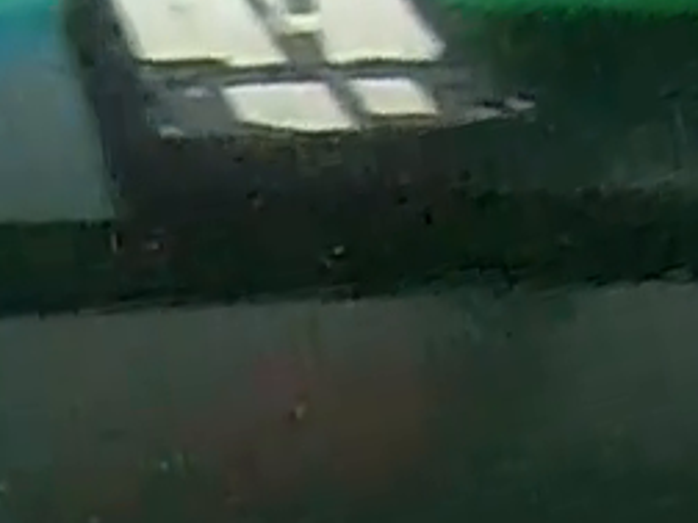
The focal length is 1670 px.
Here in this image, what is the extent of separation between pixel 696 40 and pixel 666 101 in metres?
0.043

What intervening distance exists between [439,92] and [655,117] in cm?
43.8

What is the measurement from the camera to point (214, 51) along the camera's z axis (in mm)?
685

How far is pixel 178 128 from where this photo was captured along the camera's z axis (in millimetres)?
636

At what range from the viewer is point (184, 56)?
67.9cm

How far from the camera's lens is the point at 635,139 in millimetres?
1088

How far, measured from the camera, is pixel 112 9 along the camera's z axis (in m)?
0.690

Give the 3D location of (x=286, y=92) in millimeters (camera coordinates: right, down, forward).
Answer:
(-25, -67, 663)

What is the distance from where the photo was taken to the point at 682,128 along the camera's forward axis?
1083 millimetres

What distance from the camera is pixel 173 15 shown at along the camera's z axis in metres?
0.698

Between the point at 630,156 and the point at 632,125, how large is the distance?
0.065ft

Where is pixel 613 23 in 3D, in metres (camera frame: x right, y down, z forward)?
(0.167, -0.151, 1.065)

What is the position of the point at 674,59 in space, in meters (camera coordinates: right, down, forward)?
(0.209, -0.130, 1.082)

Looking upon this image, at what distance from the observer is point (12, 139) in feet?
4.227

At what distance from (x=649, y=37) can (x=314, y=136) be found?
48.3 centimetres

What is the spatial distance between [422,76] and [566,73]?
0.405m

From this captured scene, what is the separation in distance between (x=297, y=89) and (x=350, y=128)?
0.098 ft

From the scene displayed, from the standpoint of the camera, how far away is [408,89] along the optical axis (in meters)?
0.679
